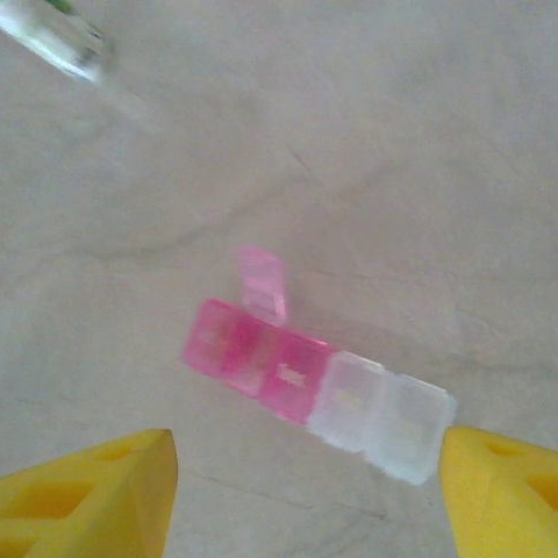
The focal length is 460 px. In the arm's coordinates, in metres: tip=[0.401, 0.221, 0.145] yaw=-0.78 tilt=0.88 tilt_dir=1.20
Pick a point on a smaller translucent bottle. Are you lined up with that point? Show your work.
Smaller translucent bottle: at (45, 26)
Where the gripper would land, going straight down: (421, 443)
Gap right in the picture ≈ -0.255 m
Gap up in the picture ≈ 0.310 m
Picture right, in the arm's axes = (cos(yaw), sin(yaw)) = (cos(-0.78), sin(-0.78)) = (0.711, -0.703)
Picture up, in the arm's axes = (-sin(yaw), cos(yaw)) = (0.703, 0.711)
Move = gap right × picture right + gap up × picture up = -0.255 × (0.711, -0.703) + 0.310 × (0.703, 0.711) = (0.037, 0.400) m
Target = tip + move = (0.401, 0.221) + (0.037, 0.400) = (0.438, 0.621) m
Length of the move = √(0.037² + 0.400²) = 0.402 m
Lined up (within 0.02 m)? 0.402 ≥ 0.02, so no
